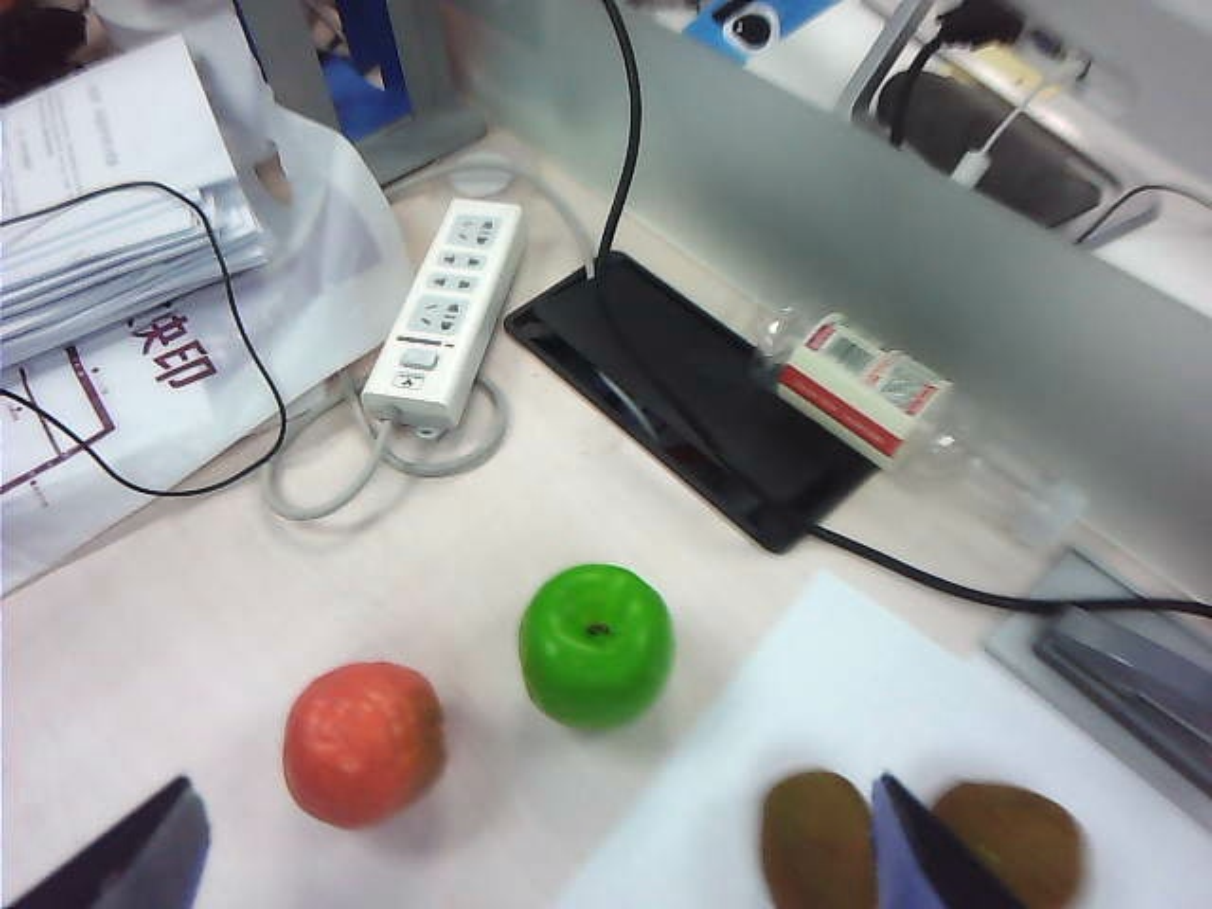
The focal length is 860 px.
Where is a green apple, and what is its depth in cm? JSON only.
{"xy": [595, 635], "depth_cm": 41.0}
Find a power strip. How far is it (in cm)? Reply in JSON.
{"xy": [419, 387], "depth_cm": 53.3}
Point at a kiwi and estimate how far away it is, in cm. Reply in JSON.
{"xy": [819, 862], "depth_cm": 37.2}
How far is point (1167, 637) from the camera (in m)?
0.463
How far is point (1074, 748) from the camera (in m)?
0.442
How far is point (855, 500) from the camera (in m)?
0.528
